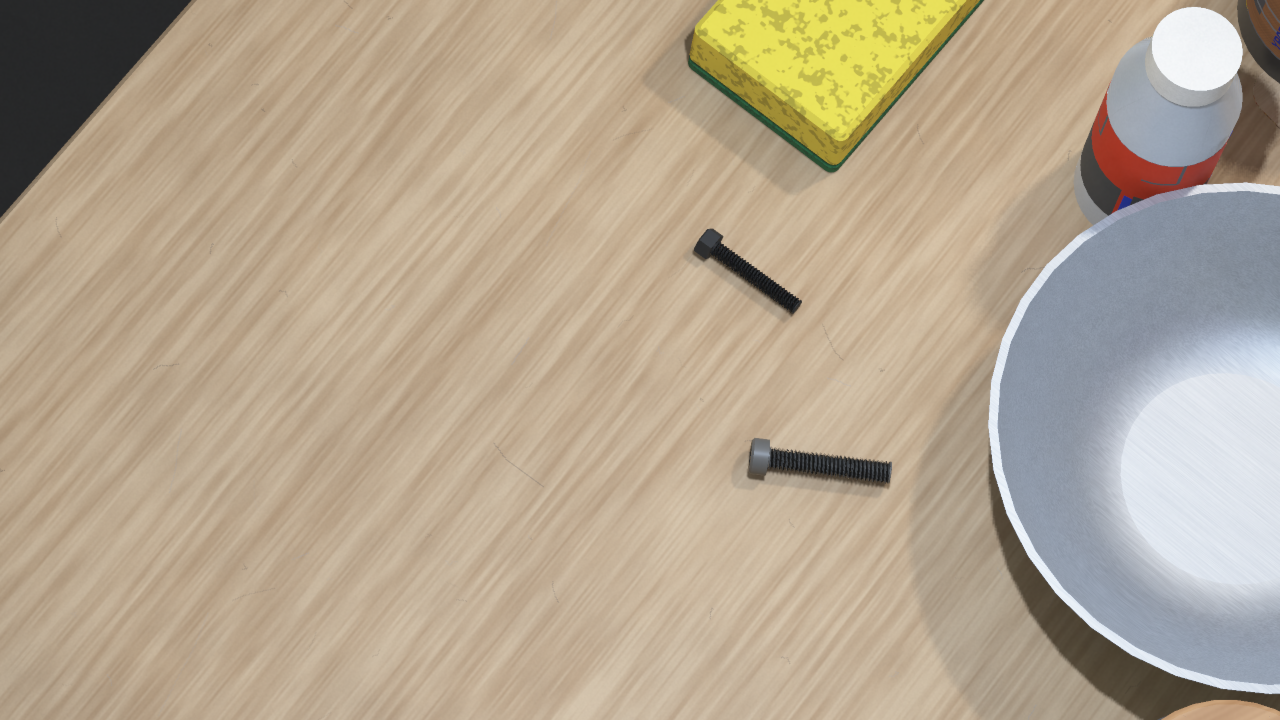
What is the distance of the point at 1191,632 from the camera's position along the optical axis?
1.57 metres

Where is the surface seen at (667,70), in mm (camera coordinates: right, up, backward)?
(10, 101, -1649)

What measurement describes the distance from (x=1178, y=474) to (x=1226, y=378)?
0.04 m

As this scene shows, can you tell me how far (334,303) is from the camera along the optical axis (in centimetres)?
160.9

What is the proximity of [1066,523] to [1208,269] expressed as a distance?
10.5 centimetres

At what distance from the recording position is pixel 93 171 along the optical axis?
5.313 ft

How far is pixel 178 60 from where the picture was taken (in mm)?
1637

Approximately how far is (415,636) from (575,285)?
138mm

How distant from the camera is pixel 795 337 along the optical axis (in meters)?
1.62

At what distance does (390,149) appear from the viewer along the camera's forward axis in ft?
5.35

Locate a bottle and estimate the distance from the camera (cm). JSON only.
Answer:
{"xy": [1163, 114], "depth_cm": 155.3}

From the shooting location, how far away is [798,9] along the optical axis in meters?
1.63

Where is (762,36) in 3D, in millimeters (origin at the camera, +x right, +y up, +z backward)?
(42, 112, -1622)

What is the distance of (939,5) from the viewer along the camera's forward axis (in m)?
1.63

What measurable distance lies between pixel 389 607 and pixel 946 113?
0.27 metres
